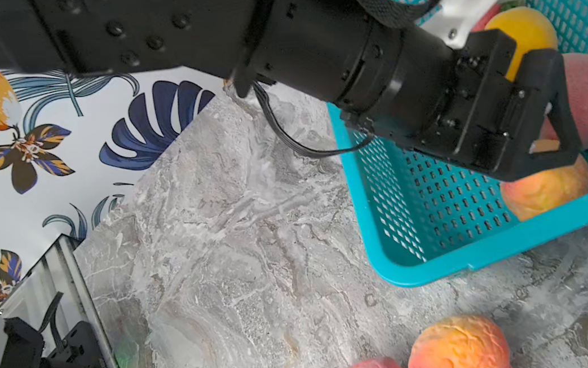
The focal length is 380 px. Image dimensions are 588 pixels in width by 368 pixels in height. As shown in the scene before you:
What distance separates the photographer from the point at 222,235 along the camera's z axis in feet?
1.68

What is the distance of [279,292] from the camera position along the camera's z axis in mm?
419

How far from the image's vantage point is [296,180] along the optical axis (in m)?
0.49

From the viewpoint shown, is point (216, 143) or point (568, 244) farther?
point (216, 143)

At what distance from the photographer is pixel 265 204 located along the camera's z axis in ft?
1.64

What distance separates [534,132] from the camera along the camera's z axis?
19.3 centimetres

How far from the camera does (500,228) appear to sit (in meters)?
0.32

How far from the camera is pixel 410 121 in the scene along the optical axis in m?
0.21

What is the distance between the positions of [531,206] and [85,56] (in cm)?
28.2

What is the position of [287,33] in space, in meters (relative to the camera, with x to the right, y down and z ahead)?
(-0.002, -0.062, 0.173)

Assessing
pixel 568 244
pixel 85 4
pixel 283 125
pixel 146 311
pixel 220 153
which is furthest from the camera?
pixel 220 153

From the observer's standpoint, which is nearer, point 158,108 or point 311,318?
point 311,318

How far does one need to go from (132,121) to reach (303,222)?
1.315ft

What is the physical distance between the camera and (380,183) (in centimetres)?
34.0

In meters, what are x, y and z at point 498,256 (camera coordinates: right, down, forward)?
(0.127, 0.042, 0.217)

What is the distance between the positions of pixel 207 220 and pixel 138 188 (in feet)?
0.62

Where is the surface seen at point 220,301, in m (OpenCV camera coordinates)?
(-0.083, 0.128, 0.458)

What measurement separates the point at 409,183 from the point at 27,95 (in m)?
0.55

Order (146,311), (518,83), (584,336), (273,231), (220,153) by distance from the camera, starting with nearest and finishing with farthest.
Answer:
(518,83)
(584,336)
(273,231)
(146,311)
(220,153)

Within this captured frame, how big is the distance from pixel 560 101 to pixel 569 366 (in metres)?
0.18

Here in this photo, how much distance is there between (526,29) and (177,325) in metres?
0.48

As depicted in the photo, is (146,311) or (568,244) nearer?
(568,244)

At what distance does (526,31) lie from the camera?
318mm
